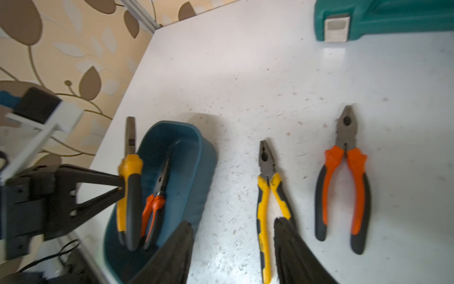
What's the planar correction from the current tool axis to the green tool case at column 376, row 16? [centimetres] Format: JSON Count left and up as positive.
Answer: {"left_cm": -19.3, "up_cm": 13.2}
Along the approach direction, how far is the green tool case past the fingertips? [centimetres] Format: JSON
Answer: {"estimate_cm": 20.4}
